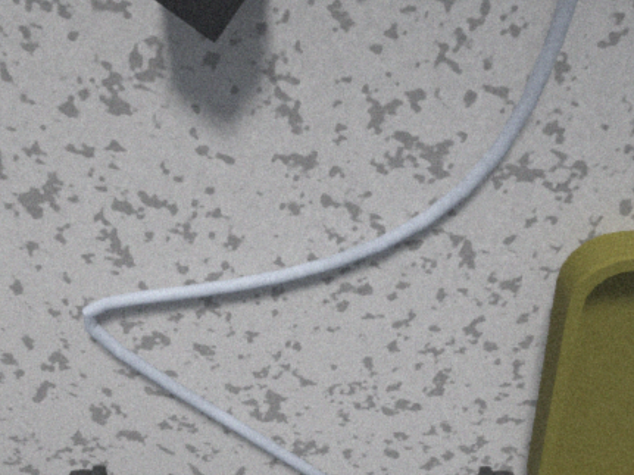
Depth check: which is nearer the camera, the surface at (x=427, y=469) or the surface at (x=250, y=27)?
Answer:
surface at (x=250, y=27)
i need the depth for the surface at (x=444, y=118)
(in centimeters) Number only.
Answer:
27.0
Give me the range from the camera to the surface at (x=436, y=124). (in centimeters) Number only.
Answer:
27.1
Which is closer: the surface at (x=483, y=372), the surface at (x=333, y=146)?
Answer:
surface at (x=333, y=146)
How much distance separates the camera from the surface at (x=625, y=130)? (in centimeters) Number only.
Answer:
27.1
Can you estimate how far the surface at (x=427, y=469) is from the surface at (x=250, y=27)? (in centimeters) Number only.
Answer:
25.2
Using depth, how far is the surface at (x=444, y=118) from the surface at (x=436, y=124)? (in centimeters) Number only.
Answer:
0.4
